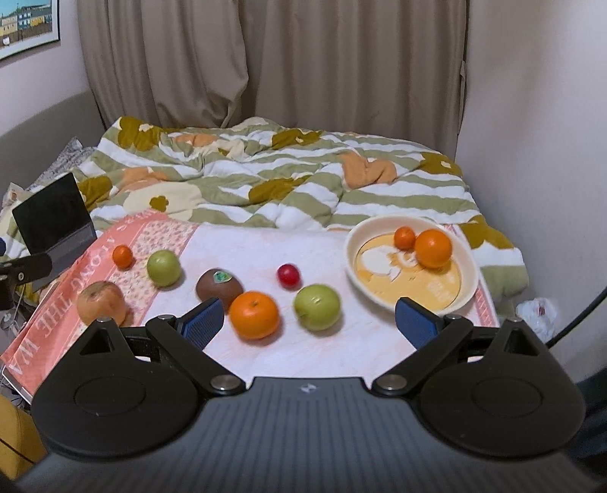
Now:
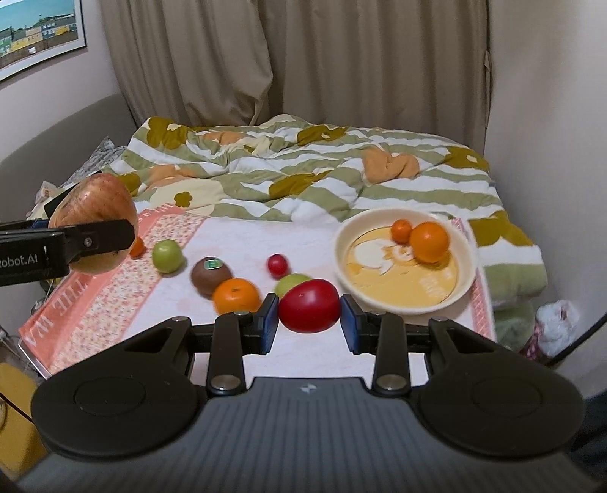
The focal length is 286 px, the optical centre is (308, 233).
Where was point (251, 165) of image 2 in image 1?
[227, 169]
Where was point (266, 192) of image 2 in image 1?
[245, 197]
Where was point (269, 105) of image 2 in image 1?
[242, 107]
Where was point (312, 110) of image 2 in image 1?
[284, 114]
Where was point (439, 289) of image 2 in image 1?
[446, 292]
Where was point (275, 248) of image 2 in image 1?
[279, 257]
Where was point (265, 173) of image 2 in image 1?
[242, 177]
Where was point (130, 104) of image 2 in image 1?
[99, 102]
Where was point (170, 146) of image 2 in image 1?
[142, 148]
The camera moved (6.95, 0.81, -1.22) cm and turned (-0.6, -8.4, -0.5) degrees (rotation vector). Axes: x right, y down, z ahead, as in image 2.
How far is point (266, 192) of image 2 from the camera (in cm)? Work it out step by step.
Same point in image 1: (245, 197)
Lens distortion: small
Without the rotation = (245, 197) rotated by (0.6, 8.4, 0.5) degrees = (288, 194)
Shift in x = 288 − 266 = 22 px
Pixels from centre = 288 − 308 = -20 px
Depth = (focal length × move right − pixels from centre × move ahead) ÷ shift = (286 × 6.95 − (-20) × (-1.22)) ÷ 22 = (1987.7 − 24.4) ÷ 22 = 1963.3 ÷ 22 = 89.2 cm
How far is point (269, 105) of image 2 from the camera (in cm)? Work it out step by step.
Same point in image 1: (242, 107)
Lens distortion: too large to triangulate
Depth ≈ 143.8 cm
